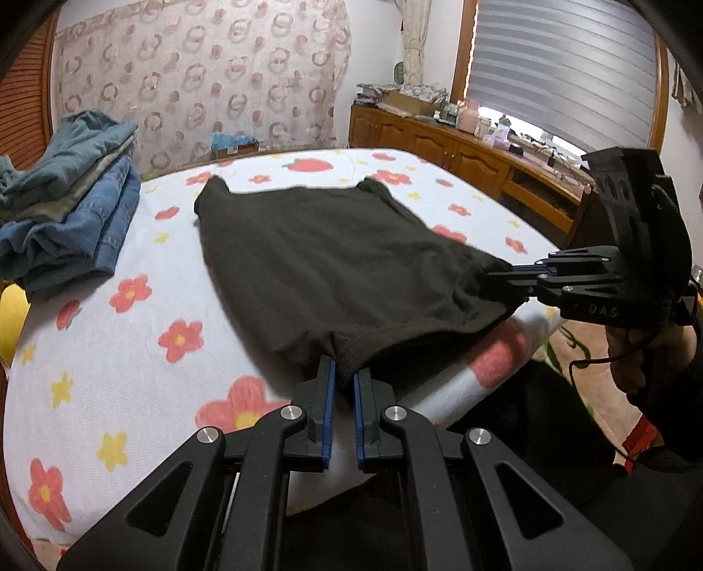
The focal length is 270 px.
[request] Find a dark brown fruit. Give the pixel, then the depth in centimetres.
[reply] not in frame
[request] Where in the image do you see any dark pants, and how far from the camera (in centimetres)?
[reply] (334, 259), 20 cm
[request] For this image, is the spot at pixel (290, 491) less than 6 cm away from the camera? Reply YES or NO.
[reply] NO
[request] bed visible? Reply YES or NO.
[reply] YES
